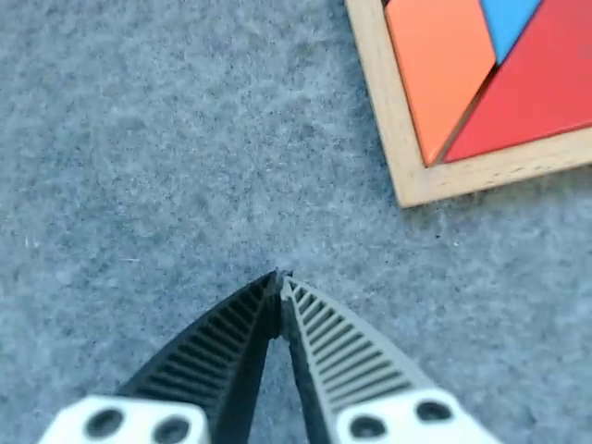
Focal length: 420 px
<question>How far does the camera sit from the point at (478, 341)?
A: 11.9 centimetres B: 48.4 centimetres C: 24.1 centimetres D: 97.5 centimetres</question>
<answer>A: 11.9 centimetres</answer>
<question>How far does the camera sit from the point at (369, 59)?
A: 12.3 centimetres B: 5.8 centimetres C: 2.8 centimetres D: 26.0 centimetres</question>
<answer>A: 12.3 centimetres</answer>
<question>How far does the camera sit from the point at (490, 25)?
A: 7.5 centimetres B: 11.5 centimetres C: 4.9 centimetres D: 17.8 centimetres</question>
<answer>B: 11.5 centimetres</answer>
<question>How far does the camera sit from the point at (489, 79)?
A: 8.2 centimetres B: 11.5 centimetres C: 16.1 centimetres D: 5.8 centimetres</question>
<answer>B: 11.5 centimetres</answer>
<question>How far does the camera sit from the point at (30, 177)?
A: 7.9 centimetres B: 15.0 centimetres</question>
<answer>B: 15.0 centimetres</answer>
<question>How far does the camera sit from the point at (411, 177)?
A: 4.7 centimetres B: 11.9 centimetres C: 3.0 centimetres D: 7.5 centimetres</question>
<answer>B: 11.9 centimetres</answer>
